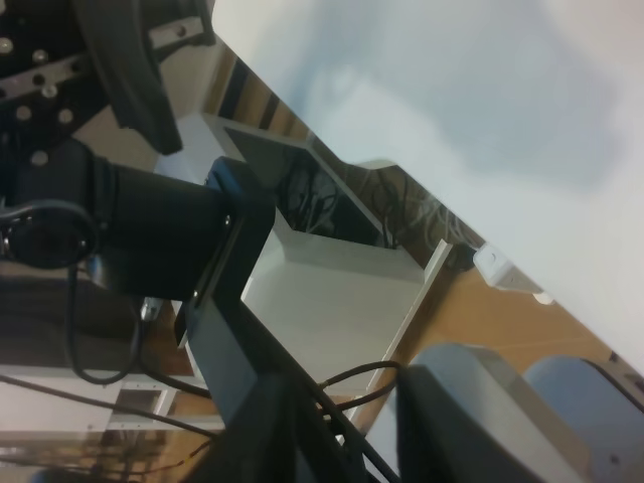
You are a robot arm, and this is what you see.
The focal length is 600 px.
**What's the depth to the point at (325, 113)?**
43.8 cm

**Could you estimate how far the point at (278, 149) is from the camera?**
199.9 cm

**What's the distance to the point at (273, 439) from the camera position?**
9.4 cm

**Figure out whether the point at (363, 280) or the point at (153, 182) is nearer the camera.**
The point at (153, 182)

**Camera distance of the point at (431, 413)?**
9.6 cm

